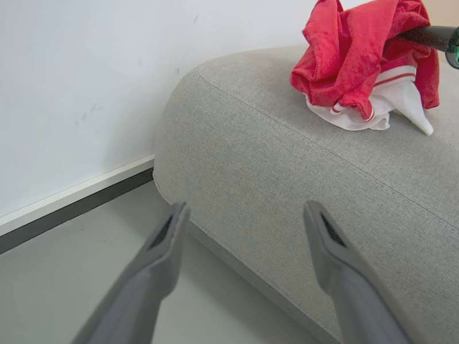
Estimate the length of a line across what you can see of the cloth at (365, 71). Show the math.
Physical size ≈ 13.2 cm
Endpoints: (363, 122), (368, 2)
Size in the image = √((368 − 363)² + (122 − 2)²) = 120 px
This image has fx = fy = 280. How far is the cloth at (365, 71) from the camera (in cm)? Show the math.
Depth = focal length × physical size / size in the image = 280 × 13.2 / 120 = 30.8 cm
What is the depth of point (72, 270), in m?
0.462
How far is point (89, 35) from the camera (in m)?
0.379
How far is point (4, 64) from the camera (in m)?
0.318
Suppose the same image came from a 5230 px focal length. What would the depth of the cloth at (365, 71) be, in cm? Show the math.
Depth = focal length × physical size / size in the image = 5230 × 13.2 / 120 = 575.3 cm
